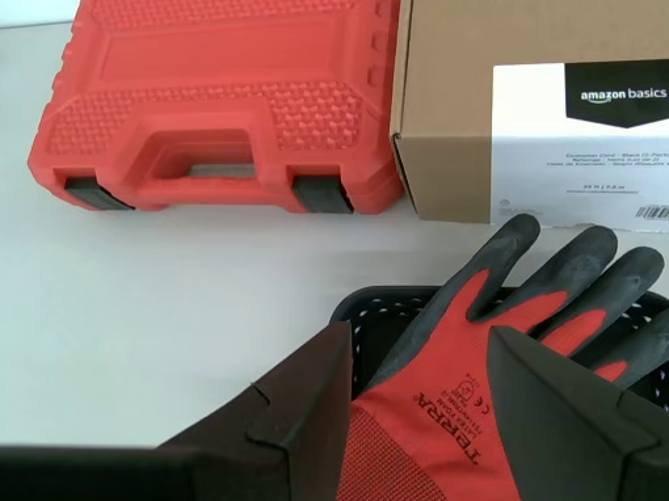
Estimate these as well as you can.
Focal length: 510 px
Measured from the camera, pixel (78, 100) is 39 cm away.
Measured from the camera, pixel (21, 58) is 52 cm away.
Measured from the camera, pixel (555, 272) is 24 cm away.
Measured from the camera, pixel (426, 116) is 25 cm away.
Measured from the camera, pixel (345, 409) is 9 cm away.
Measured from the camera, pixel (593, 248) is 24 cm away.
